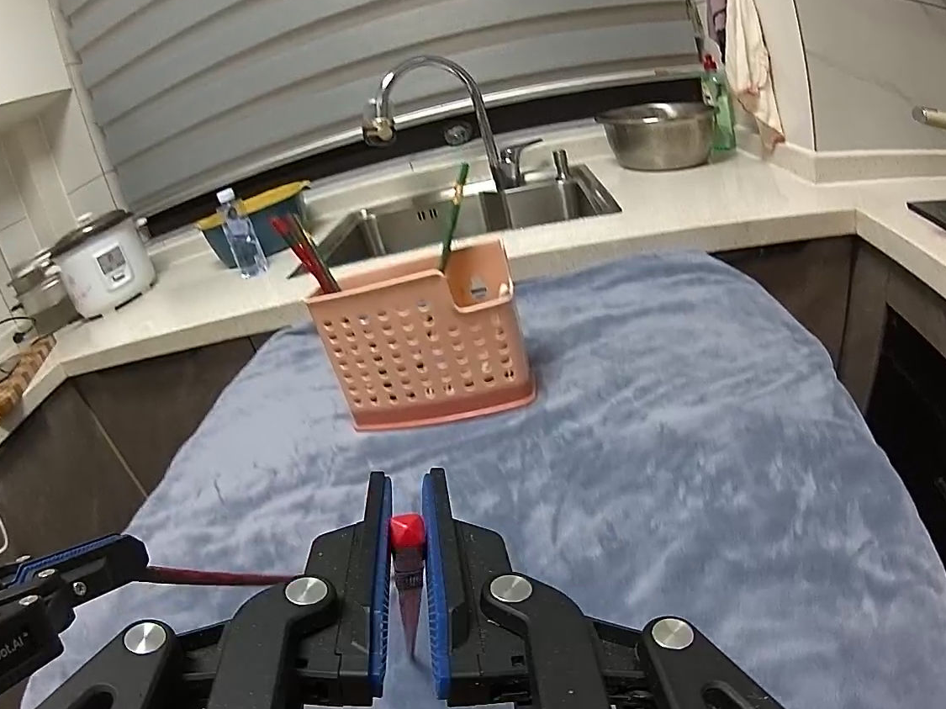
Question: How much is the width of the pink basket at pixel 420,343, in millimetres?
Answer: Approximately 179 millimetres.

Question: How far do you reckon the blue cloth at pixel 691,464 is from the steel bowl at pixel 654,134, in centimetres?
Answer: Best guess: 76.7 centimetres.

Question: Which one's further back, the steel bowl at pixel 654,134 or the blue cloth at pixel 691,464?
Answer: The steel bowl is the more distant one.

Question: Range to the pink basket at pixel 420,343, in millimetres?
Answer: Depth: 461 millimetres.

